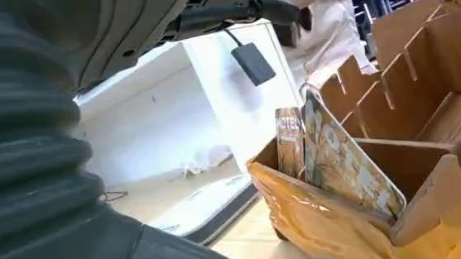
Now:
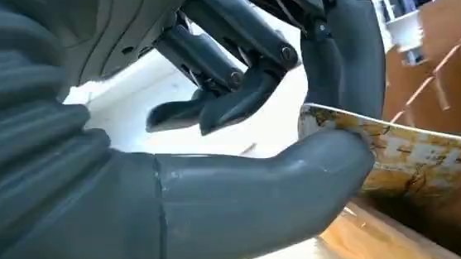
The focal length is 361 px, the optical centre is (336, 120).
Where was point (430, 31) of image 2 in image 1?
[383, 43]
